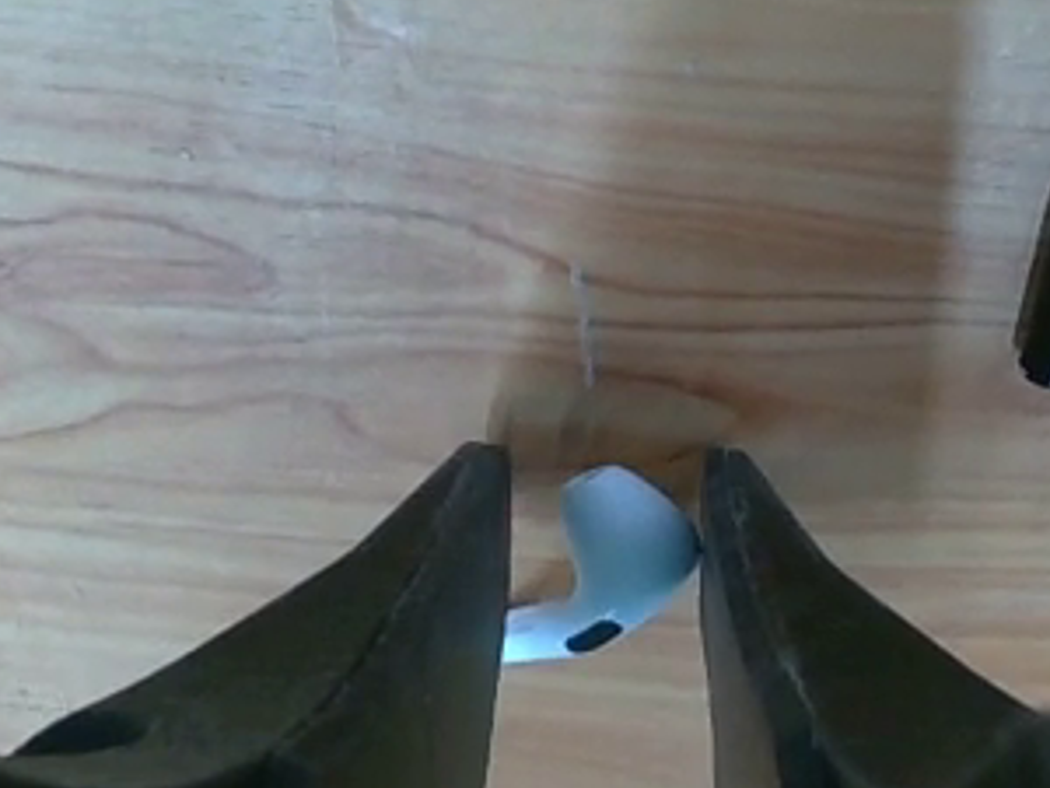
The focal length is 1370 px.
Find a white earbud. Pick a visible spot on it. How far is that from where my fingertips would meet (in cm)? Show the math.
Where the fingertips would meet: at (602, 486), depth ≈ 14.9 cm
White earbud: at (638, 551), depth ≈ 14.9 cm
Ahead = object depth - fingertip depth = 14.9 - 14.9 = 0.0 cm
Right of the fingertips ≈ 0.4 cm
Down from the fingertips ≈ 0.7 cm
Distance = √(ahead² + right² + down²) = √(0.0² + 0.4² + 0.7²) = 0.8 cm
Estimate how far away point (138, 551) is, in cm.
16.5
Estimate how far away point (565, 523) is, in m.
0.153
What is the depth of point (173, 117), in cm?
13.6
